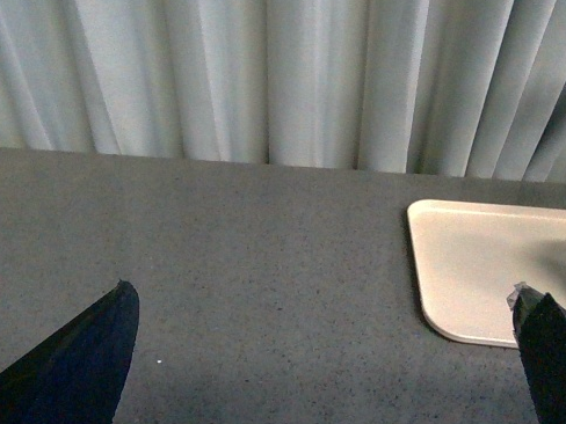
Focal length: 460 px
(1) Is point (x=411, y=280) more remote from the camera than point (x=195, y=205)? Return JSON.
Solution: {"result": false}
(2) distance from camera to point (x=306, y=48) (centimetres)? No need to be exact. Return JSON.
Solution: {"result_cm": 57}
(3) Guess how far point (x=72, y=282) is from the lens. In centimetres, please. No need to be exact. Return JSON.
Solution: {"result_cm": 46}
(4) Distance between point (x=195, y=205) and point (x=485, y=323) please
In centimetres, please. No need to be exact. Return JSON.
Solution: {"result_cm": 36}
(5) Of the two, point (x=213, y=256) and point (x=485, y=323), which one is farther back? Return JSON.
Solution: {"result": "point (x=213, y=256)"}
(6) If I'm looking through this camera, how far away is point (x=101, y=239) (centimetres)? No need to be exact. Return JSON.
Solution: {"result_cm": 52}
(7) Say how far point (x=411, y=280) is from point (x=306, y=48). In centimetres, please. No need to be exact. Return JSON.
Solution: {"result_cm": 31}
